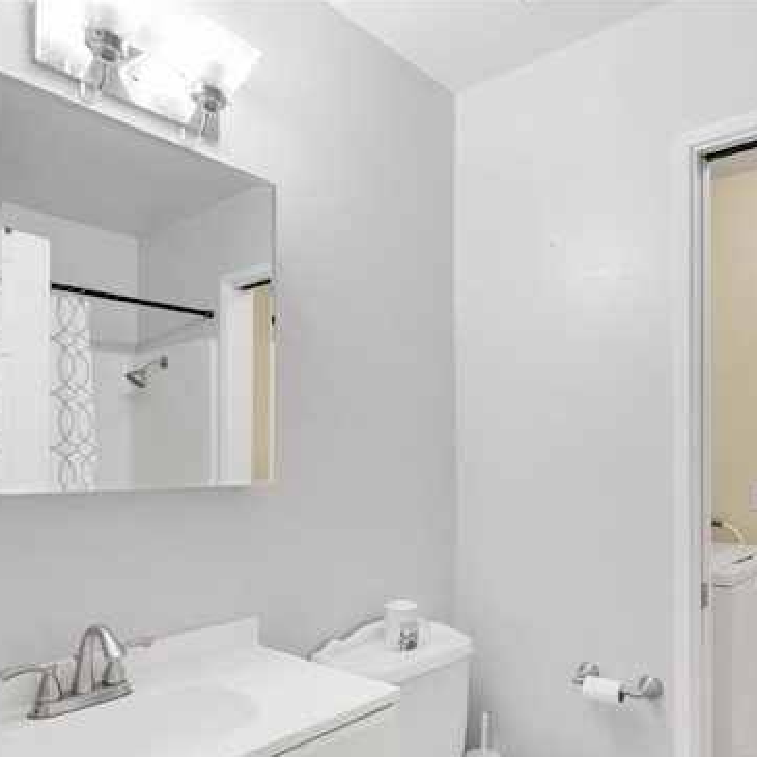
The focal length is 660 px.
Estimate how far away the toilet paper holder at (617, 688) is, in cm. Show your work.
Opposite edges: (572, 676), (661, 696)
Physical size ≈ 22.7 cm
Apparent size = √((661 − 572)² + (696 − 676)²) = 91 px
Distance = focal length × physical size / apparent size = 660 × 22.7 / 91 = 164.6 cm
